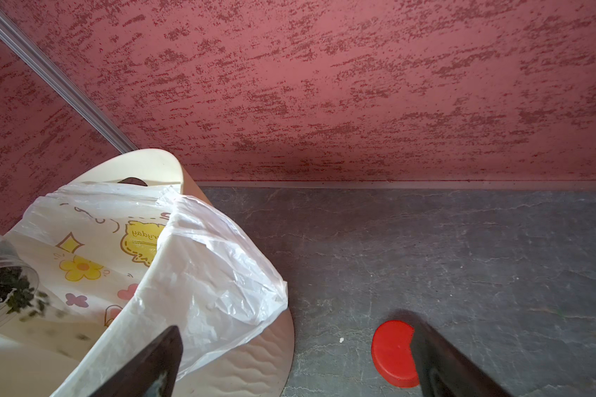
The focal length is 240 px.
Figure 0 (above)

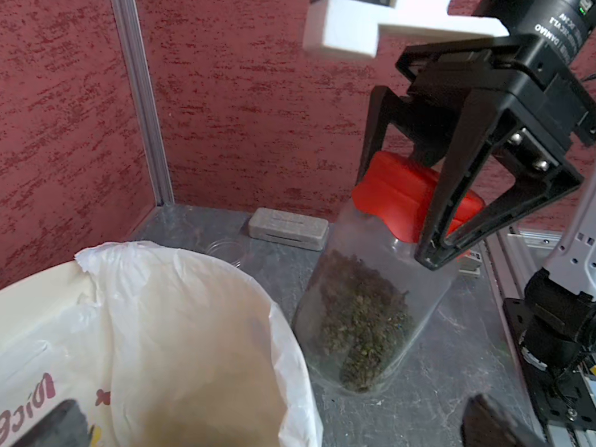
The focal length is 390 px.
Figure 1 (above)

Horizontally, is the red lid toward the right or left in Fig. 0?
right

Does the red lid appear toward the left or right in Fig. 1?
right

